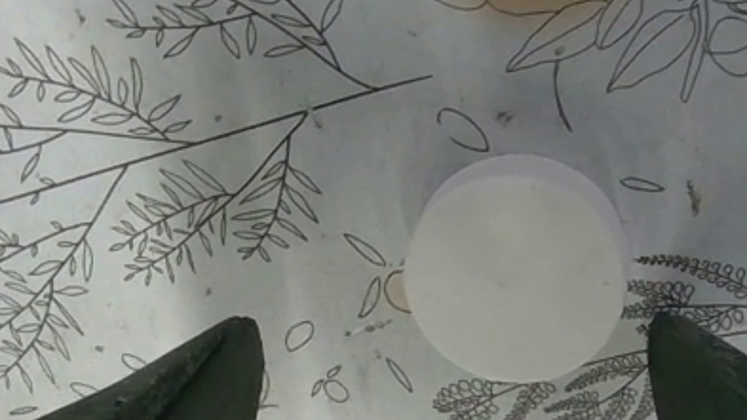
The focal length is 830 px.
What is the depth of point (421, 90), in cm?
14.6
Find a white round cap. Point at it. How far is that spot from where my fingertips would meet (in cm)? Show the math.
Where the fingertips would meet: pixel (453, 336), depth ≈ 14.9 cm
White round cap: pixel (519, 249), depth ≈ 14.3 cm
Ahead = object depth - fingertip depth = 14.3 - 14.9 = -0.6 cm
Right of the fingertips ≈ 1.1 cm
Down from the fingertips ≈ -1.6 cm
Total distance = sqrt(ahead^2 + right^2 + down^2) = sqrt((-0.6)^2 + 1.1^2 + (-1.6)^2) = 2.0 cm
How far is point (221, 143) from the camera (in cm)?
15.6
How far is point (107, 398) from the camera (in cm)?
10.4
